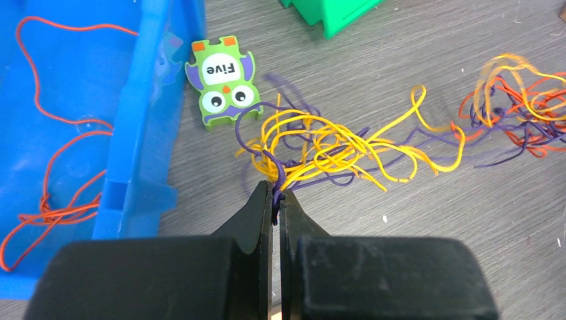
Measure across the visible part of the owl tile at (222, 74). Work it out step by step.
Real size ≈ 6.3 cm
Edges: (213, 45), (236, 119)
Size in pixels = √((236 − 213)² + (119 − 45)²) = 77 px
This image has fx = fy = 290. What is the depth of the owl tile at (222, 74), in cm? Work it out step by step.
Distance from the camera = focal length × real size / size in pixels = 290 × 6.3 / 77 = 23.7 cm
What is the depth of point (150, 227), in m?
0.184
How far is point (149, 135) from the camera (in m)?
0.154
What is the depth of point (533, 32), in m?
0.313
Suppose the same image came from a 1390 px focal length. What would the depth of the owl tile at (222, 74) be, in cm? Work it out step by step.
Distance from the camera = focal length × real size / size in pixels = 1390 × 6.3 / 77 = 113.7 cm
